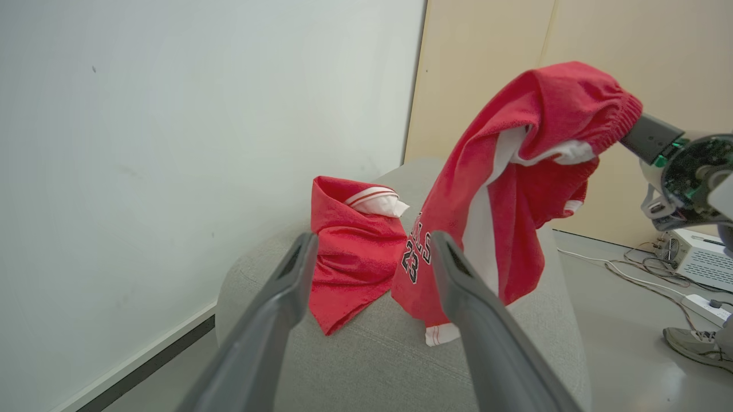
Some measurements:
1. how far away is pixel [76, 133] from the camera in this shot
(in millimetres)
385mm or so.
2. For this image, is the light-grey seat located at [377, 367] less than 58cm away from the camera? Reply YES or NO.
YES
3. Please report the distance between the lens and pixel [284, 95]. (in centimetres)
Maybe 74.1cm.
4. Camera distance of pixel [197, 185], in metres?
0.588m from the camera.
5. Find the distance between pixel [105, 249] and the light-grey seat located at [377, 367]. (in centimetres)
Straight line: 49.8cm.
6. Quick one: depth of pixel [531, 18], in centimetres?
I'd say 112.9cm.
